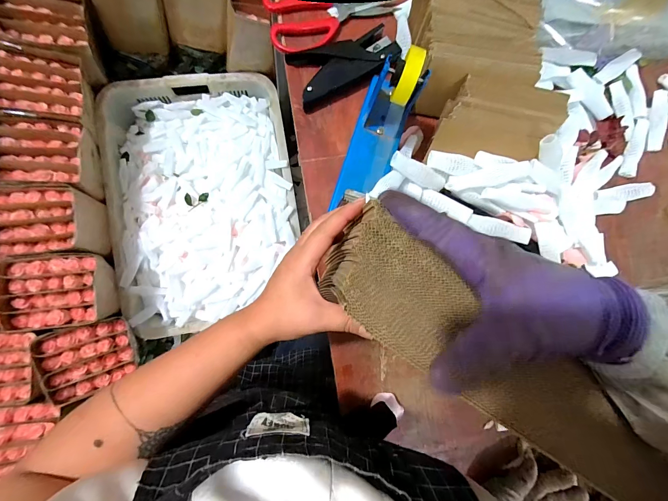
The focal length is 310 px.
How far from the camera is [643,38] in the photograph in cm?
46.5

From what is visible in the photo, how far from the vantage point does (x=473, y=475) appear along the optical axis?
0.425m

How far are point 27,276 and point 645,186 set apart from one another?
1.102m

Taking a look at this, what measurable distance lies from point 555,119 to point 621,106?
18.2cm

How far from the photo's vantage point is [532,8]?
15.10 inches

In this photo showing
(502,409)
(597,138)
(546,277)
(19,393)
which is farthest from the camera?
(19,393)

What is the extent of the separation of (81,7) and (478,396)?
103.2cm

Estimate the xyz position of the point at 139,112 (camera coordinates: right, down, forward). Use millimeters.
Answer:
(-563, -400, 904)

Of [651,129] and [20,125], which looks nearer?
[651,129]

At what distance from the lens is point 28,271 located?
24.77 inches

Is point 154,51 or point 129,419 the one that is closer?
point 129,419

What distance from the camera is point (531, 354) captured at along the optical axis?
0.179 m

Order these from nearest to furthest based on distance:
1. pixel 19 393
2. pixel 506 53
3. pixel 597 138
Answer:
pixel 506 53 < pixel 597 138 < pixel 19 393

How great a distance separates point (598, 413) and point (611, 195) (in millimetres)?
377

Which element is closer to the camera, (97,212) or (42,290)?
(42,290)

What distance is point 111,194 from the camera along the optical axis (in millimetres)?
819

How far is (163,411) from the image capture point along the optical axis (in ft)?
0.803

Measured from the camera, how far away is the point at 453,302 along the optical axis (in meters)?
0.216

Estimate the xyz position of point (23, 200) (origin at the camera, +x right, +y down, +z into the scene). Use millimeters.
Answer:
(-639, -102, 643)

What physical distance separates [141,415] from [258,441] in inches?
4.22

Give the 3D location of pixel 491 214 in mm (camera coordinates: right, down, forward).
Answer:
(209, -48, 415)

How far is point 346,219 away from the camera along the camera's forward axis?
0.827 feet

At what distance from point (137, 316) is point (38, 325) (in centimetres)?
20.6
